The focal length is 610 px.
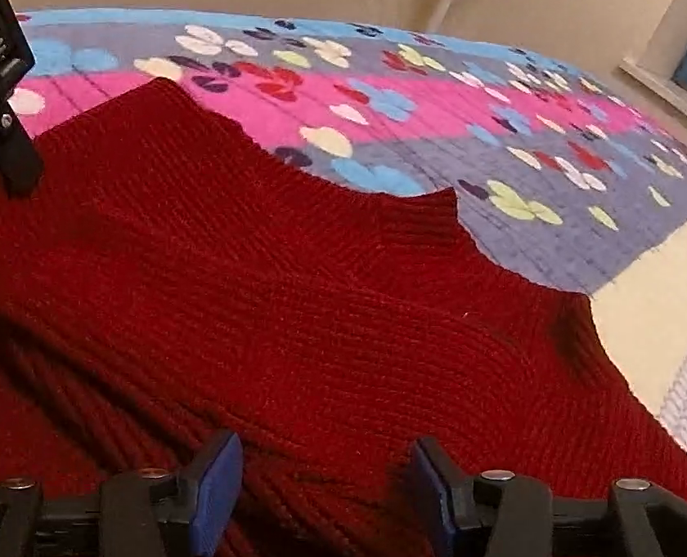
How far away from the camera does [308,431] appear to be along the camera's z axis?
160 millimetres

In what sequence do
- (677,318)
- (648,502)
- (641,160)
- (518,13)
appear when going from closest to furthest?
(648,502) < (677,318) < (641,160) < (518,13)

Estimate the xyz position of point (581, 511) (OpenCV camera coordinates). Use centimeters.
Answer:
(3.9, 3.7, 8.8)

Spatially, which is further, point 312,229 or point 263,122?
point 263,122

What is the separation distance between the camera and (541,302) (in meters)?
0.341

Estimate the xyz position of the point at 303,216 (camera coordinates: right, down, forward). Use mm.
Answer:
(-20, -31, 307)

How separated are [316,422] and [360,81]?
464mm

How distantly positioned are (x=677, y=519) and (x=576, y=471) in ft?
0.613

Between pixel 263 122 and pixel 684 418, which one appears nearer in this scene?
pixel 684 418

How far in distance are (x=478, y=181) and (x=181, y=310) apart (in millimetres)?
352

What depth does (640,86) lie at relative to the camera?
169.3cm

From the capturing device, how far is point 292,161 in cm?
39.0

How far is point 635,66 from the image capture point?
5.508ft

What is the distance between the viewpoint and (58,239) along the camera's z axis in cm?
21.1

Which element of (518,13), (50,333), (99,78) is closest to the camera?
(50,333)

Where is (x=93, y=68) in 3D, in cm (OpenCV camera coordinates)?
(-17.1, -14.7, 38.1)

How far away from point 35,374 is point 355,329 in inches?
4.22

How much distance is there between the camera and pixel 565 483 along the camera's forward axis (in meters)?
0.235

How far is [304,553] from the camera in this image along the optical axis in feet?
0.464

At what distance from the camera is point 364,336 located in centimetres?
21.0

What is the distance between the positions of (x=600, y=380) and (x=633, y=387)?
0.238ft

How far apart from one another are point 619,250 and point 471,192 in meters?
0.161

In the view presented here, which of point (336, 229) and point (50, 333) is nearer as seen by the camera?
point (50, 333)
